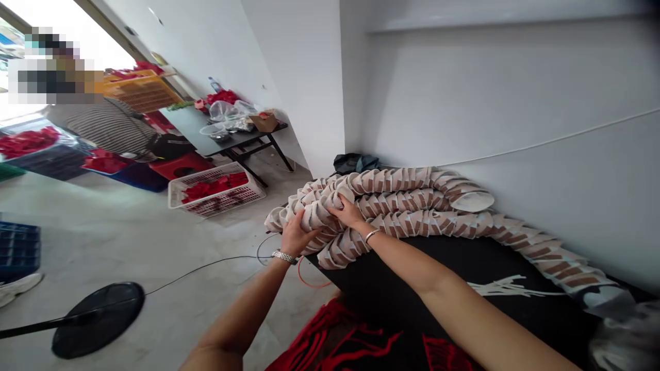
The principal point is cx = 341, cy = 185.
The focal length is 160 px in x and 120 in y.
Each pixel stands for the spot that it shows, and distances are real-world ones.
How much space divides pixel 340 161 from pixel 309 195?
1.107 feet

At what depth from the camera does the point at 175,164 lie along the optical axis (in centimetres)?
152.8

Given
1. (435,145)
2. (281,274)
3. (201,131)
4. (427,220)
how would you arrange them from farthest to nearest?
1. (201,131)
2. (435,145)
3. (427,220)
4. (281,274)

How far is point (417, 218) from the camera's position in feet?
1.847

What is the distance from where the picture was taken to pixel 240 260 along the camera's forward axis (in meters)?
1.300

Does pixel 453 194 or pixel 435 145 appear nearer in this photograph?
pixel 453 194

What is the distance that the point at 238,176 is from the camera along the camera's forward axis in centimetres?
161.6

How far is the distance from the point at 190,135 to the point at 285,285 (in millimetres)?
1582

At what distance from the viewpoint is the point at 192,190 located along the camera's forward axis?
149.4 centimetres

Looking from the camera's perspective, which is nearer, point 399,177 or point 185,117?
point 399,177

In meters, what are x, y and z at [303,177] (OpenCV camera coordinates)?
(-0.387, -0.115, 1.658)

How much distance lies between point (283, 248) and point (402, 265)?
270 millimetres

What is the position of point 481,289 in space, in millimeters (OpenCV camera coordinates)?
(432, 425, 500)

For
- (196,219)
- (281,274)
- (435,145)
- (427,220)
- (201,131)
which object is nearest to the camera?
(281,274)

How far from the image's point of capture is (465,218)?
558 mm

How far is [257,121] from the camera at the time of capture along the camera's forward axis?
1007 mm

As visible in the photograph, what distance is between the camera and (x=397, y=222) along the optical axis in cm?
55.5

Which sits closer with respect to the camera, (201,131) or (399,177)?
(399,177)

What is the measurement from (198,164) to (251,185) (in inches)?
29.24

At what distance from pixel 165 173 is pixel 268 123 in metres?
1.240

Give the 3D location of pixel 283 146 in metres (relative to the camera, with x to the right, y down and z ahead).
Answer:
(-0.579, -0.519, 1.622)

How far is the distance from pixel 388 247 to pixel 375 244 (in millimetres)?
33

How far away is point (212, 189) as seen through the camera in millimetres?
1516
